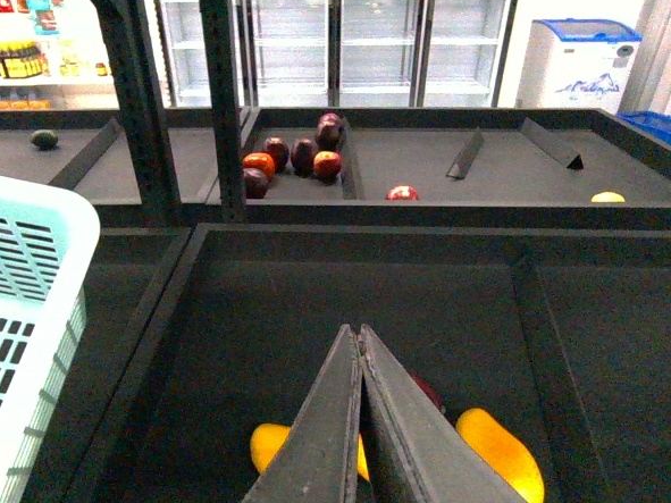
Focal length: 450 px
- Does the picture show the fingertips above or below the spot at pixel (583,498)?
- Above.
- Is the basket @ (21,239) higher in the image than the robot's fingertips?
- Yes.
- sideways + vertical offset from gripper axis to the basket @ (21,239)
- Left by 22.8cm, down by 10.3cm.
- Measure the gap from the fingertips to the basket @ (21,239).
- 33.2cm.
